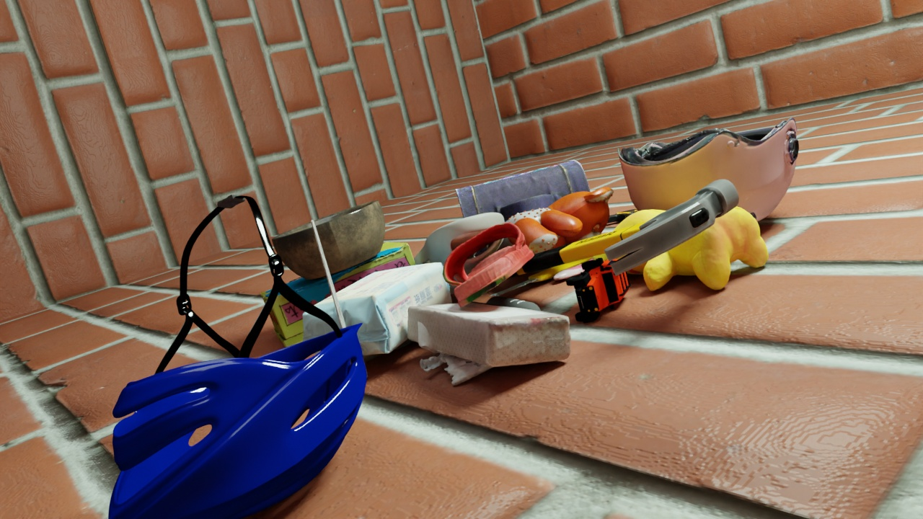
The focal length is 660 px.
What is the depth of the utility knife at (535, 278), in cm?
93.1
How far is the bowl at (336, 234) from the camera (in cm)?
95.2
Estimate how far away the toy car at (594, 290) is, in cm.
73.8
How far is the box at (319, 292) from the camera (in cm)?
98.9
